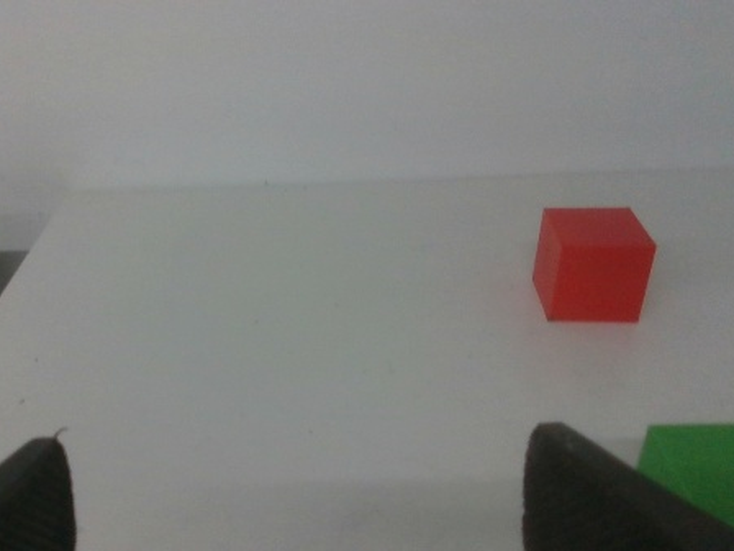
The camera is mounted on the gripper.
Where would the red cube at column 595, row 251 land, bottom or top, once the image is given a quarter-turn counterclockwise?
(A) top
(B) bottom
Answer: (A)
With pixel x increasing to the right, is the red cube at column 595, row 251's x-coordinate minus the image centre's x positive or negative?
(A) negative
(B) positive
Answer: (B)
If you scatter-plot the objects' pixel coordinates on matplotlib's default y-up axes without inverting them, which of the green cube at column 723, row 464 or the red cube at column 595, row 251 is plotted higher?
(A) the red cube
(B) the green cube
Answer: (B)
Advising a photographer using on-camera flash on two matching objects: which risks being underexposed, the red cube at column 595, row 251 or the green cube at column 723, row 464?
(A) the red cube
(B) the green cube
Answer: (A)
If the gripper traveled in a straight line from the camera to each object, which trip would be longer, the green cube at column 723, row 464 or the red cube at column 595, row 251?
(A) the red cube
(B) the green cube
Answer: (A)
